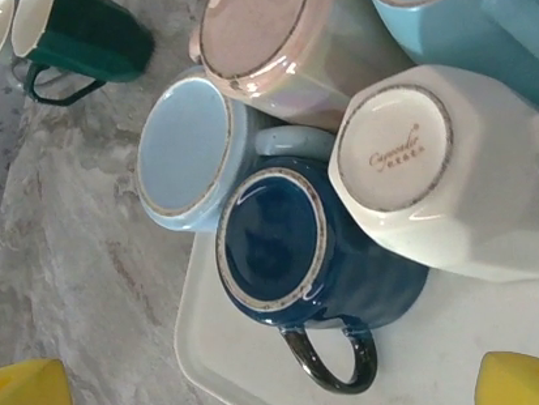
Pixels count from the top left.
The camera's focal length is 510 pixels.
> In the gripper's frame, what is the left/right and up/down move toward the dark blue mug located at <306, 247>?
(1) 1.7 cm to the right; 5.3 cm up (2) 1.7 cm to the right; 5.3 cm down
2
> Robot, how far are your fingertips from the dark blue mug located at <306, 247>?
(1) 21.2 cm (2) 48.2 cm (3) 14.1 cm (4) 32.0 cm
3
